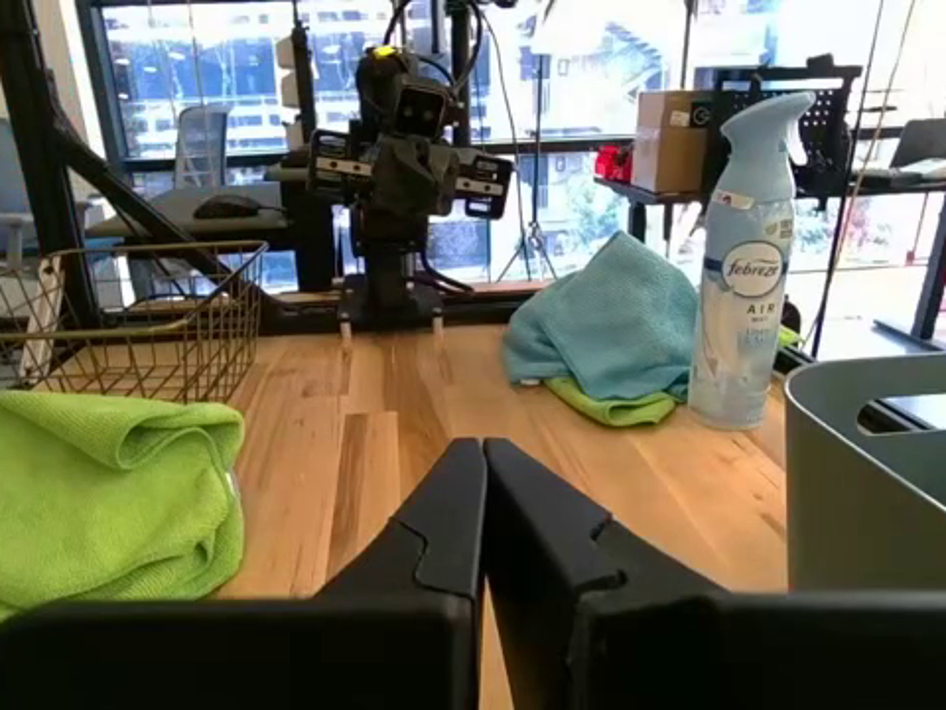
The length of the bottle is what?
=> approx. 238 mm
From this vantage point, how far off is the blue towel @ (x=604, y=318)?
=> approx. 567 mm
Looking at this photo, is the folded green towel @ (x=64, y=501) or the bottle farther from where the picture was taken?
=> the bottle
